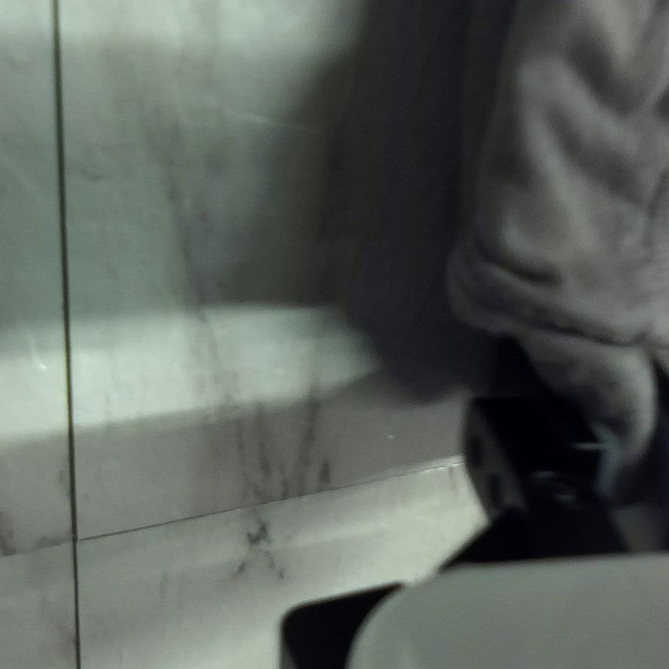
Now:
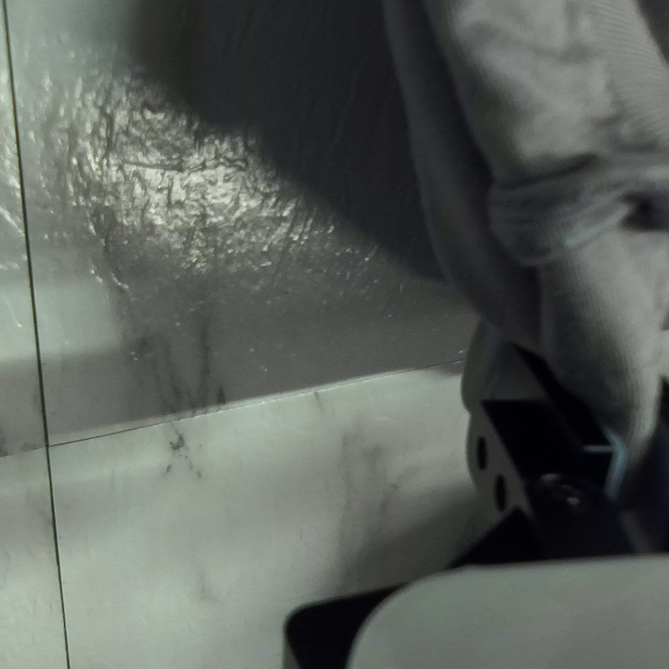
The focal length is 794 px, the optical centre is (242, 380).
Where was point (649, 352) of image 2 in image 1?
moved
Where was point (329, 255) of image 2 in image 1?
hidden
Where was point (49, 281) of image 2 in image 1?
[95, 301]
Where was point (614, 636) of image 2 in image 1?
on the gripper
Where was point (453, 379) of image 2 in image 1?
hidden
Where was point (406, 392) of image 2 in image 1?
hidden
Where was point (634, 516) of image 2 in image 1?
on the gripper
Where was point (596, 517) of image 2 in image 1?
on the gripper
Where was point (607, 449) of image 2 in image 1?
on the gripper
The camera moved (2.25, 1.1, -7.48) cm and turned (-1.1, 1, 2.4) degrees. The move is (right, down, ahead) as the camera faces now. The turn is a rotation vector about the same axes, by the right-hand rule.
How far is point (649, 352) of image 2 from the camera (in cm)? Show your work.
In image 1: it moved, so can't triangulate
Estimated depth ~ 13.7 cm
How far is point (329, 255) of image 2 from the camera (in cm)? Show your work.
In image 1: hidden, so can't triangulate
Estimated depth ~ 23.0 cm
